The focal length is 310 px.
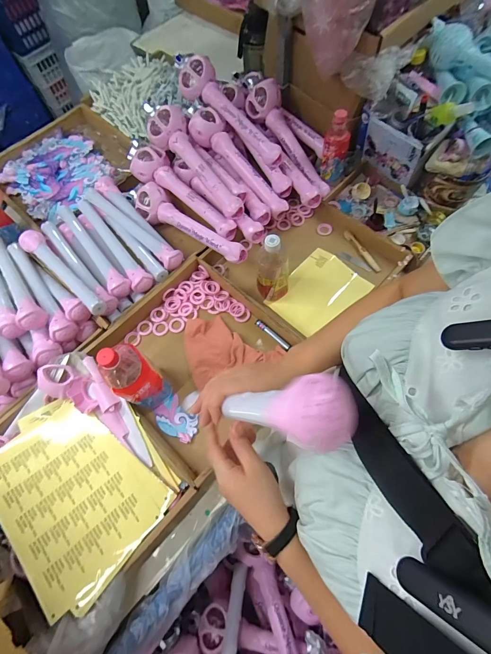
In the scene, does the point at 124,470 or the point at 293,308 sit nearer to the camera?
the point at 124,470

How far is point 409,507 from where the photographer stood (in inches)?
8.37

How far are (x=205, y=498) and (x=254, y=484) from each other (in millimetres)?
323

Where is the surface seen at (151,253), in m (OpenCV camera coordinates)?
(-0.222, -0.173, 0.742)

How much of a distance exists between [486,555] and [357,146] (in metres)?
0.948

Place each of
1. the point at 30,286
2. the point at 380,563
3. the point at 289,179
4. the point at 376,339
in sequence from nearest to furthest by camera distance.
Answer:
the point at 380,563 < the point at 376,339 < the point at 30,286 < the point at 289,179

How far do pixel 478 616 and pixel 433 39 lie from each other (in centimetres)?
96.9

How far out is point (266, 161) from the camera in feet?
2.507

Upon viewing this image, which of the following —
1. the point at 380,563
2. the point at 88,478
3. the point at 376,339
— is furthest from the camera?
the point at 88,478

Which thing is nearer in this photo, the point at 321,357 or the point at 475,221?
the point at 475,221

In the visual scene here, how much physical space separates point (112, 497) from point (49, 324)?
36.9 centimetres

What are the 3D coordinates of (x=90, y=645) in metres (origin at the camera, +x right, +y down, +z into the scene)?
(-0.234, 0.480, 0.471)

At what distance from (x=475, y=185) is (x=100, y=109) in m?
1.062

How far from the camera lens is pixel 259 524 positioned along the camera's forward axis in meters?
0.330

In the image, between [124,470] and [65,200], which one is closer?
[124,470]

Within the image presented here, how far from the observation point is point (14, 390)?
2.117ft

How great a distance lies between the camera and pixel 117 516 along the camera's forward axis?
1.797 ft

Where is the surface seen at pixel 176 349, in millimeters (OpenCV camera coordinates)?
(-160, 53, 721)

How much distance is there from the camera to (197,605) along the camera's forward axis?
27.26 inches

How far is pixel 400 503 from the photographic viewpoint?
0.721 ft

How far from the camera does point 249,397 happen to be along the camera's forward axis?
0.314 m

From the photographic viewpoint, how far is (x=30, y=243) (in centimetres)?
73.8

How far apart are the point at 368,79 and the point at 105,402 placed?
87.4 centimetres
